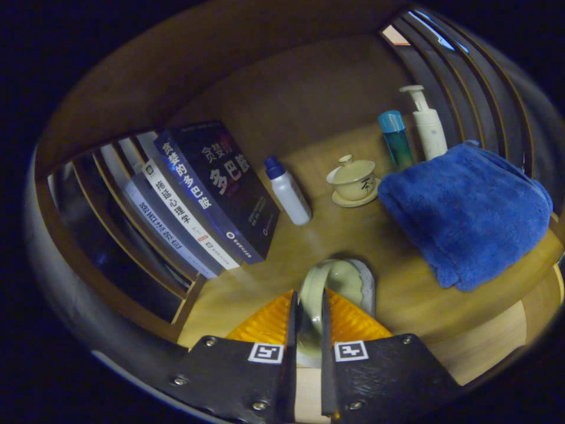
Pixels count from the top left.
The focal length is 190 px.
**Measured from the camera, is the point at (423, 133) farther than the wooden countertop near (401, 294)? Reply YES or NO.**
YES

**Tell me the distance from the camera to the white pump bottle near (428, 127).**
It's 206 mm away.

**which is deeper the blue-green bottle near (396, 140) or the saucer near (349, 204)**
It would be the saucer.

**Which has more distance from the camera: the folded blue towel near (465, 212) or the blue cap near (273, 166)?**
The blue cap is more distant.

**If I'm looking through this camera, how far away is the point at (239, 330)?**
I'd estimate 82 mm.

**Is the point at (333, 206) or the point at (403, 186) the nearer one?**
That would be the point at (403, 186).

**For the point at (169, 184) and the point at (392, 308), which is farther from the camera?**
My answer is the point at (169, 184).

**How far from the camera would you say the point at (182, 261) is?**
Depth: 304 mm.

